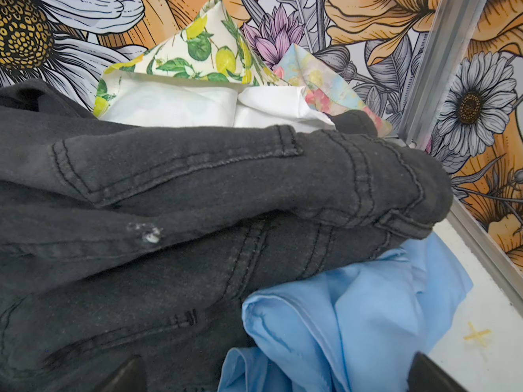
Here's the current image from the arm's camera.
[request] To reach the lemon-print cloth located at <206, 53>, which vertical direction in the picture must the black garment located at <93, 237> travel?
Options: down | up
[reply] up
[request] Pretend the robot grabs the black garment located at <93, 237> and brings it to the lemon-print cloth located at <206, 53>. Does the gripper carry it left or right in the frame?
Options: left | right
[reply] right
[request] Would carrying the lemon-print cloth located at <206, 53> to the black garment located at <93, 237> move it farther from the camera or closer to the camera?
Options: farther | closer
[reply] closer
